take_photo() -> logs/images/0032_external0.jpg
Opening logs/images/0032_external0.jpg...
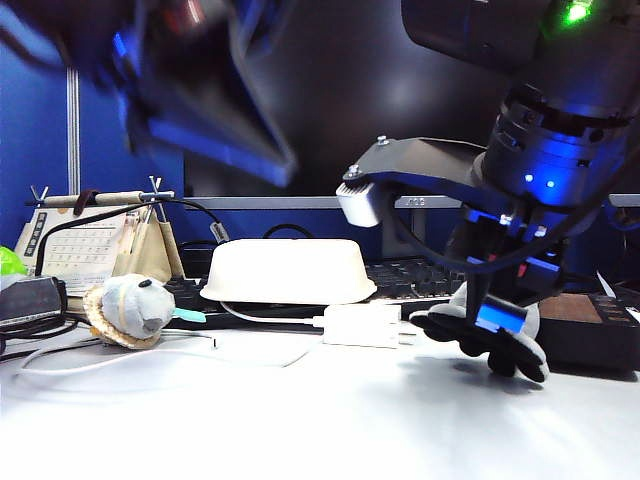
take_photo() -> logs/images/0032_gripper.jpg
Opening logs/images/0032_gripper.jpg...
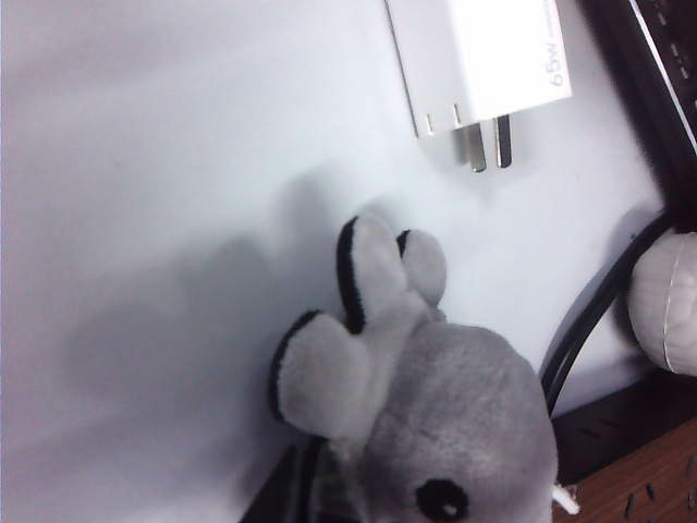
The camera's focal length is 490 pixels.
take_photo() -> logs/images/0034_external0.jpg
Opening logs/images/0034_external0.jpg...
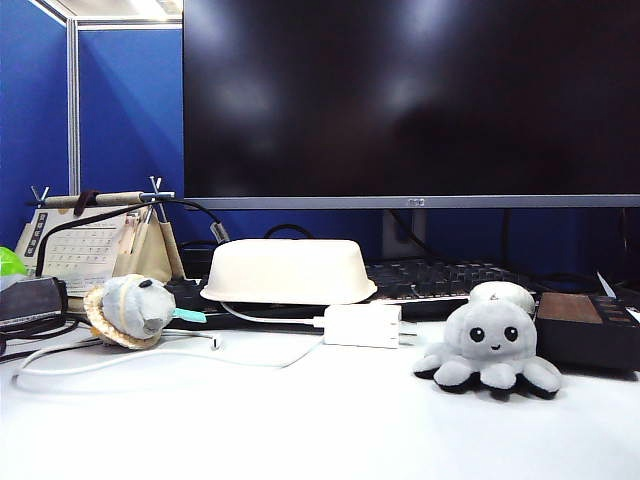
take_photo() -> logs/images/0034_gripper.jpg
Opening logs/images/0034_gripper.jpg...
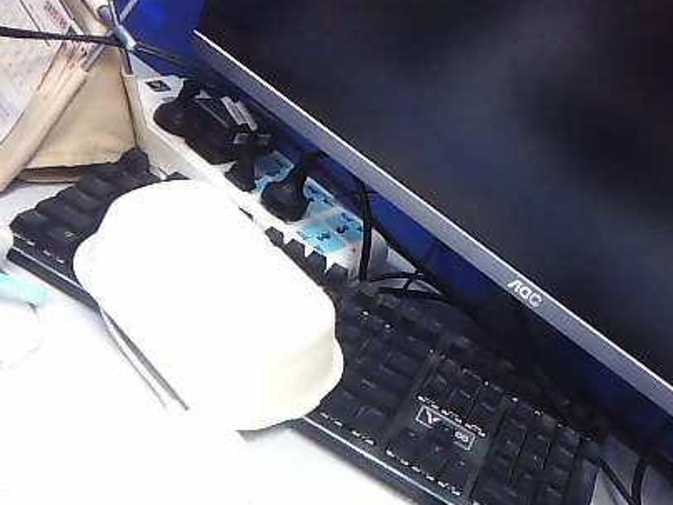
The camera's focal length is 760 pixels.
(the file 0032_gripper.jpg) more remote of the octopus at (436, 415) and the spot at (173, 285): The spot at (173, 285).
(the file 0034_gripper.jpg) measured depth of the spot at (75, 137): 584 millimeters.
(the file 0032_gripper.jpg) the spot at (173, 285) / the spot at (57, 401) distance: 36 millimeters.
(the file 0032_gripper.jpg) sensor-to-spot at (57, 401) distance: 114 millimeters.
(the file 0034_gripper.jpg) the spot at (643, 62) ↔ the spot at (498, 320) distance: 256 millimeters.
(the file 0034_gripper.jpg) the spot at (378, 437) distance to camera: 484 millimeters.
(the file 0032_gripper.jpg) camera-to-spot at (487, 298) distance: 183 millimeters.
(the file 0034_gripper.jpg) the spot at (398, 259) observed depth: 684 millimeters.
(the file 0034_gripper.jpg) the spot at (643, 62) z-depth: 400 millimeters.
